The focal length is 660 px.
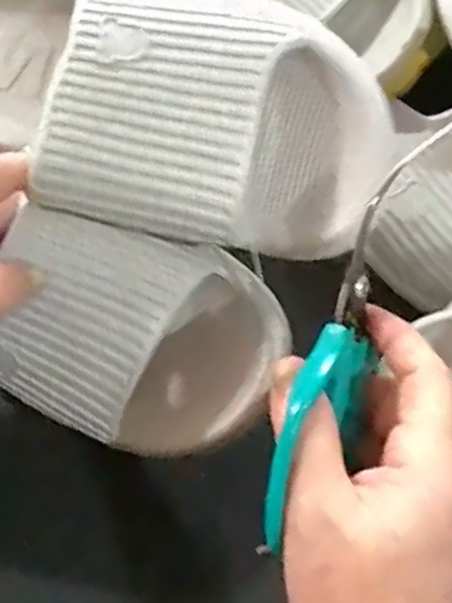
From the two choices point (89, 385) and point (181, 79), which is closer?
point (181, 79)

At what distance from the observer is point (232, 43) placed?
277 mm

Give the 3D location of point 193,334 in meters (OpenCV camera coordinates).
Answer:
(-0.017, 0.014, 0.334)

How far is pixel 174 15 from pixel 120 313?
0.136 metres

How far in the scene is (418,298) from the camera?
1.266 feet

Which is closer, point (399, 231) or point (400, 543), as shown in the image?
point (400, 543)

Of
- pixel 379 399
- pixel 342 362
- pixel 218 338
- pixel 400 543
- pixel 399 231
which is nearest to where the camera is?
pixel 400 543

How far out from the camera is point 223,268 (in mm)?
308

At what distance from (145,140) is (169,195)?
0.025 meters

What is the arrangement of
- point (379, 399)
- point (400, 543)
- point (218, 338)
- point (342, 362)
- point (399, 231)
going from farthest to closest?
point (399, 231), point (218, 338), point (379, 399), point (342, 362), point (400, 543)

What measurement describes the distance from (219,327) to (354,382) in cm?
7.3

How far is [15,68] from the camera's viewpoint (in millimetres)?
328

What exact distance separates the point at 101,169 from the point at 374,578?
0.170 metres

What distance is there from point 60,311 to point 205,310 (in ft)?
0.240

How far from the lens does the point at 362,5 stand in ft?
1.420

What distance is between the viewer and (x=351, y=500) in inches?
9.68

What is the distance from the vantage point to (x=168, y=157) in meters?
0.270

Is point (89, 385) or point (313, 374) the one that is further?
point (89, 385)

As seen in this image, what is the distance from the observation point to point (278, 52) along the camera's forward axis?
280 millimetres

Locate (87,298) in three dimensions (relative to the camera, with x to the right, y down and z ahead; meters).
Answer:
(-0.062, -0.002, 0.295)

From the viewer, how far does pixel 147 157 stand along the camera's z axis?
0.268m

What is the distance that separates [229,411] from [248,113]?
0.136m

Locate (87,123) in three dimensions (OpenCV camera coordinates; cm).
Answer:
(-5.8, -7.3, 26.2)
